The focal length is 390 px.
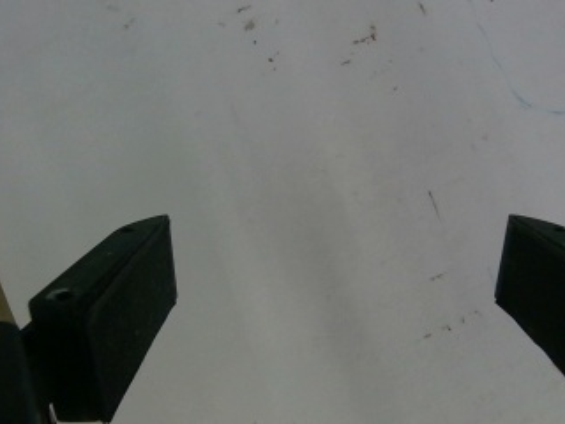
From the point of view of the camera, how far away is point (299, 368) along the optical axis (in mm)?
204

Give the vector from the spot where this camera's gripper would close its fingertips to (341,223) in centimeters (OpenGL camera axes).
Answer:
(1.8, 0.0, -9.3)

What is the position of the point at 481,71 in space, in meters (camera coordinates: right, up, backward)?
(0.108, 0.076, -0.202)

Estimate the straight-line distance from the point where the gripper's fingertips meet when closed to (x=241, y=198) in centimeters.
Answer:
10.5

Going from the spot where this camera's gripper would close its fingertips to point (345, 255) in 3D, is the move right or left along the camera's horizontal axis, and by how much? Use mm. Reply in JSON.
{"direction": "right", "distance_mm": 20}

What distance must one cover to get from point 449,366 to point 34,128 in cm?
26.1

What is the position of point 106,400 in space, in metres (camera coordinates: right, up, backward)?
(-0.031, -0.033, -0.069)

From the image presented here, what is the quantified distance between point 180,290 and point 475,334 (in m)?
0.159

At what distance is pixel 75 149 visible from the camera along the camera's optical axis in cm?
21.7

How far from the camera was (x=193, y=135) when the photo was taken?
212mm

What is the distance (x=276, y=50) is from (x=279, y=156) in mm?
59

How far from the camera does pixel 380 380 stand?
0.201 m

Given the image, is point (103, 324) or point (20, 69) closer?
point (103, 324)

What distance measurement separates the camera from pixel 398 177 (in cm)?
20.4

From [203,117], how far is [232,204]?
1.97 inches

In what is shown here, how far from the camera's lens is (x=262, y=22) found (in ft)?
0.693

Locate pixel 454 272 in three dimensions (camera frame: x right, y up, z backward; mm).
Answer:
(92, -32, -200)

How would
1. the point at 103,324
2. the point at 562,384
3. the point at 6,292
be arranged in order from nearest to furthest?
the point at 103,324, the point at 562,384, the point at 6,292

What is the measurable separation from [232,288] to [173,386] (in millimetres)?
61

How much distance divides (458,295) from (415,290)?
0.074 ft

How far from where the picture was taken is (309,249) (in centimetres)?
20.6

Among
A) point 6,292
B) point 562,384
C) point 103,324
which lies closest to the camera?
point 103,324

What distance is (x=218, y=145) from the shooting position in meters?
0.211

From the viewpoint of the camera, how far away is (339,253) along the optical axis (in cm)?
20.4

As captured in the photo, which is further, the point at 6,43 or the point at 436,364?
the point at 6,43

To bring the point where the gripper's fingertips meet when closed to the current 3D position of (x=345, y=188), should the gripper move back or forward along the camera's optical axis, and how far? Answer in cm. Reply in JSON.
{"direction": "forward", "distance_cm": 9.3}
